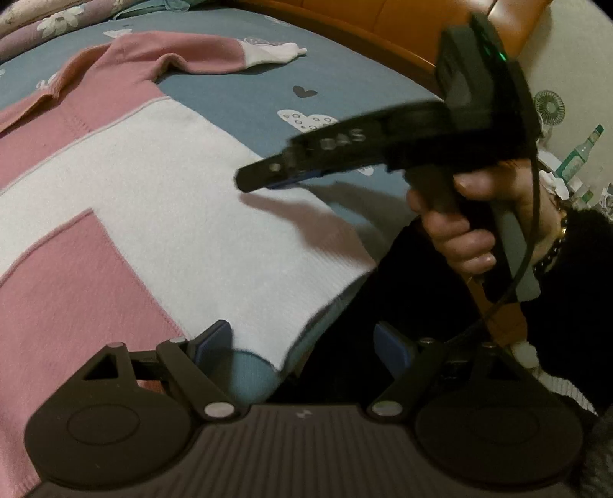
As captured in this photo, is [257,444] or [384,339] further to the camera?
[384,339]

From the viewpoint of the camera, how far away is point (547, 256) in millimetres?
162

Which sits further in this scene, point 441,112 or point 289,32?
point 289,32

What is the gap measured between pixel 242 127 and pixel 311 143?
15.8 centimetres

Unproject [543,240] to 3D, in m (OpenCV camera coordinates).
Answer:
(0.181, -0.013, 0.160)

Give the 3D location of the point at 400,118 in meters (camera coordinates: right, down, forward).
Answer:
(0.049, -0.071, 0.128)

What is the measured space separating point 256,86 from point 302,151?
0.257 m

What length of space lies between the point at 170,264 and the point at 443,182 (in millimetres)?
177

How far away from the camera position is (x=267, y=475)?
0.039 metres

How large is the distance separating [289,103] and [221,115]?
10.0 cm

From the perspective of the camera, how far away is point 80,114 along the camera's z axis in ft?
0.695

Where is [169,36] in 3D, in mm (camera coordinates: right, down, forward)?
(-196, -322, 289)

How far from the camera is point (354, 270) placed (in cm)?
20.3

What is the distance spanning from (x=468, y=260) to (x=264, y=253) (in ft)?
0.453

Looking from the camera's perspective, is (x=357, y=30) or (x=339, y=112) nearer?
(x=339, y=112)

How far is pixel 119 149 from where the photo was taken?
0.199 metres

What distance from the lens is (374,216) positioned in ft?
0.828

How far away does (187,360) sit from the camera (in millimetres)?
88

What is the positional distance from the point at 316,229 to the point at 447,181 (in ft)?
0.331

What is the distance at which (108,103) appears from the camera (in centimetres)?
22.9

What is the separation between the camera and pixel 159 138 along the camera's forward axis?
0.218 metres

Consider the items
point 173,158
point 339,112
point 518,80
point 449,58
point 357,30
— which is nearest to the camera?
point 518,80

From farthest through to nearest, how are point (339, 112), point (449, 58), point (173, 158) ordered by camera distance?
point (339, 112)
point (173, 158)
point (449, 58)
